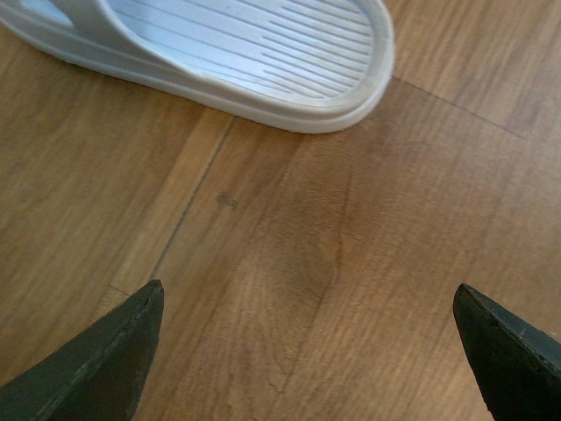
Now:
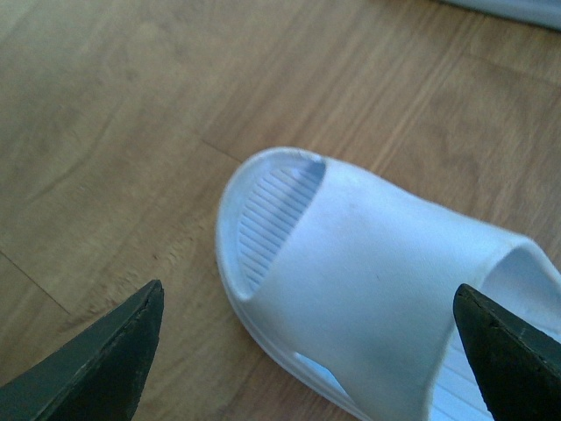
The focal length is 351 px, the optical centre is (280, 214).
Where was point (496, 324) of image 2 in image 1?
on the gripper
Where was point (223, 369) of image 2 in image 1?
hidden
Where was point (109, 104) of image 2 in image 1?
out of view
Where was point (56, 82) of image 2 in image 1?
out of view
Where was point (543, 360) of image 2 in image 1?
on the gripper
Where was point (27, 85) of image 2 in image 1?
out of view
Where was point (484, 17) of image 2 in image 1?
out of view
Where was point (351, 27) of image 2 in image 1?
out of view
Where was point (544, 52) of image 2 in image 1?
out of view
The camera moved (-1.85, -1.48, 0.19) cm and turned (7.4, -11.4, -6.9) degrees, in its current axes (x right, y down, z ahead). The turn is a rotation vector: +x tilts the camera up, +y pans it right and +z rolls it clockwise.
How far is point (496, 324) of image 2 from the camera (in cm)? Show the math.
Match in image 1: it moves with the camera, so can't triangulate
Estimated depth ≈ 8.2 cm
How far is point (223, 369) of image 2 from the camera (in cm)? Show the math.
Match in image 1: hidden, so can't triangulate
Estimated depth ≈ 19.5 cm
